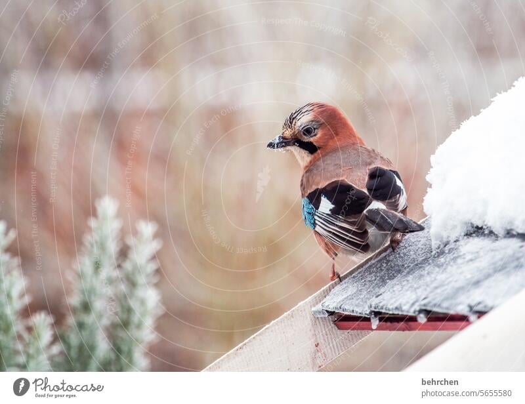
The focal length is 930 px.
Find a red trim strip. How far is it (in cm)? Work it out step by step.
Position in the image: (403, 323)
Edges: (334, 322), (469, 322)
Span in the image = 469 - 334 = 135 px
True span ~ 11.2 cm
Depth = focal length * true span / span in the image = 930 * 11.2 / 135 = 77.2 cm
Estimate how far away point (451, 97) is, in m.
1.23
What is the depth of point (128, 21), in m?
1.24
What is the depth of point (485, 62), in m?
1.22
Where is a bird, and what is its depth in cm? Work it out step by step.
Position in the image: (344, 183)
Edges: (299, 107), (394, 250)
Span in the image = sqrt((394 - 299)**2 + (250 - 107)**2) = 172 px
True span ~ 16.1 cm
Depth = focal length * true span / span in the image = 930 * 16.1 / 172 = 87.1 cm
